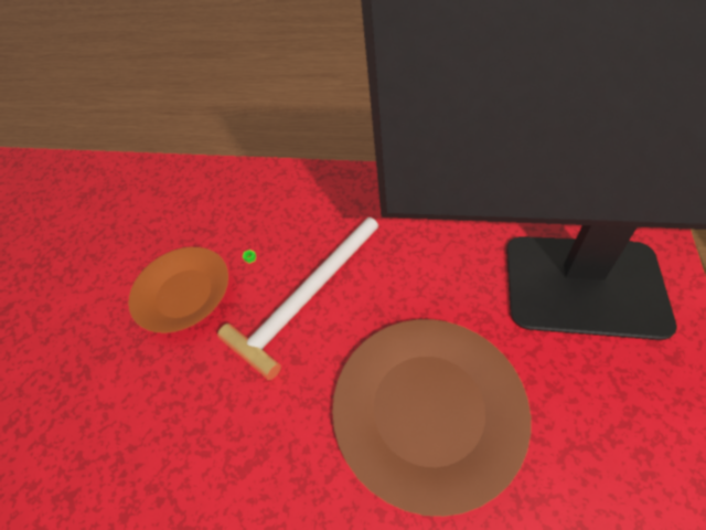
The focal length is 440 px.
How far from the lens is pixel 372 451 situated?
0.557m

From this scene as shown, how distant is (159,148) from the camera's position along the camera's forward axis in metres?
1.988

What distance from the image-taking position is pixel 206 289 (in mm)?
741

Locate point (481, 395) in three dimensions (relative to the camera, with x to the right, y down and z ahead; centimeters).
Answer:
(17.1, 17.4, 58.7)

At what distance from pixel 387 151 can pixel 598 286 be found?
1.284 feet

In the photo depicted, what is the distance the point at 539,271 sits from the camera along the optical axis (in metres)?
0.682

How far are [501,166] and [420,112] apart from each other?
0.117 metres

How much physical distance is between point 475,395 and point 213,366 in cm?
38.2

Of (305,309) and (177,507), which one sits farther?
(305,309)

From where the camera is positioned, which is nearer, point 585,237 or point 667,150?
point 667,150

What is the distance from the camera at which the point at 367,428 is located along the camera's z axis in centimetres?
57.5

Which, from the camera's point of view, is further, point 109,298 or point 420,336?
point 109,298

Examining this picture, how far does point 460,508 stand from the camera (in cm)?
50.6

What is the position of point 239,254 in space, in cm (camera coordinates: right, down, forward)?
(-20.1, -1.9, 78.3)

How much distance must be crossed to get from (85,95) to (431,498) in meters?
2.633

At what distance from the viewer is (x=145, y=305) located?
0.728 metres

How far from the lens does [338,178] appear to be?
86.9 centimetres
